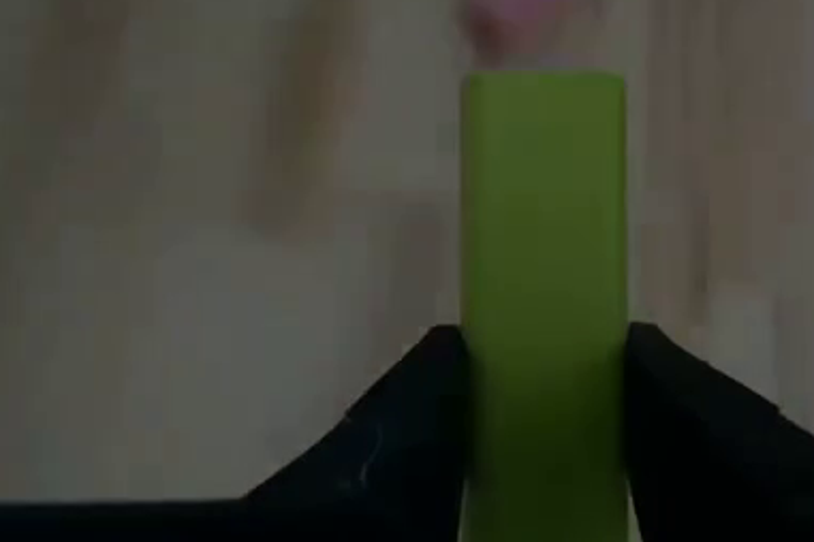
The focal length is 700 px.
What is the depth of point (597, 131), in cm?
10.6
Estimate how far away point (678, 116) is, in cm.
26.9
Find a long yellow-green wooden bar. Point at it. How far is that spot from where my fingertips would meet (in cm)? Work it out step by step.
Where the fingertips would meet: pixel (543, 354), depth ~ 10.9 cm
Long yellow-green wooden bar: pixel (545, 254), depth ~ 10.5 cm
Forward = object depth - fingertip depth = 10.5 - 10.9 = -0.4 cm
Right of the fingertips ~ 0.0 cm
Down from the fingertips ~ -1.6 cm
Straight-line distance = sqrt(forward**2 + right**2 + down**2) = sqrt((-0.4)**2 + 0.0**2 + (-1.6)**2) = 1.6 cm
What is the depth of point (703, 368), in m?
0.089
